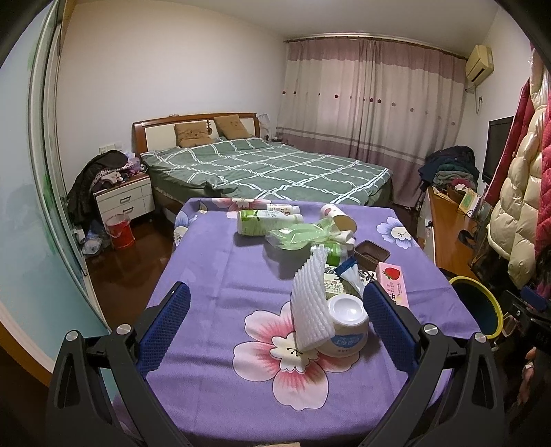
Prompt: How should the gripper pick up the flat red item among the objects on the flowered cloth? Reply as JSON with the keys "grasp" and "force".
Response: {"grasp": "pinch across its narrow sides", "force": "gentle"}

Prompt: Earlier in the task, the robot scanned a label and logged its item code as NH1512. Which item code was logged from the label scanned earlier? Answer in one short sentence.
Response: The logged item code was NH1512.

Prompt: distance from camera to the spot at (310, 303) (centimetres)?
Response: Approximately 25.9cm.

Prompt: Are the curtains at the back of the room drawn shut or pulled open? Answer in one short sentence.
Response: The curtains are drawn shut.

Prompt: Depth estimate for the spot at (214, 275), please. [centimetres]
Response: Somewhere near 37.1cm.

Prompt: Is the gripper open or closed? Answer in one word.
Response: Open

